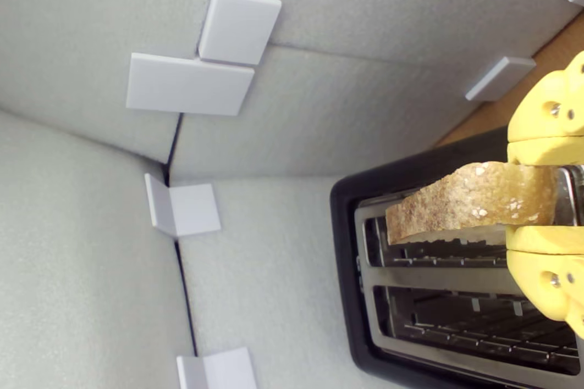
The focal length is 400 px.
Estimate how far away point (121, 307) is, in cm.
40.9
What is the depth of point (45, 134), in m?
0.43
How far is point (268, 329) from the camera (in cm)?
55.1
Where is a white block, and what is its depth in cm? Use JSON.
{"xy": [175, 84], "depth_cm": 44.0}
